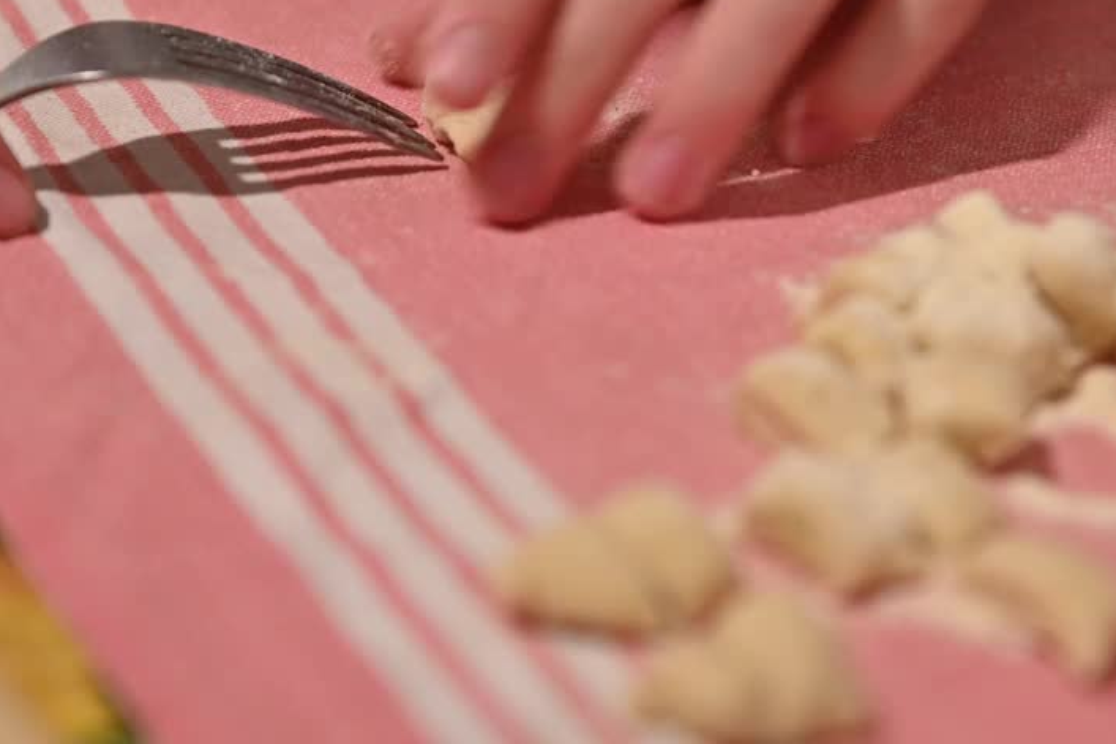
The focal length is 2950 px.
[request] How far away does the dough piece at [868, 512] sit from the point where this was shot? A rough figure will do. Write numbers in words.
[reply] thirty-nine centimetres
[request] camera to the blurred dough piece at [756, 676] distance pls
A rough figure will do. Write numbers in words.
[reply] thirty-seven centimetres
[request] Give the 3D distance separating the dough piece at [868, 512] and the blurred dough piece at [756, 676]. A rough figure will do. Write numbers in words.
[reply] four centimetres
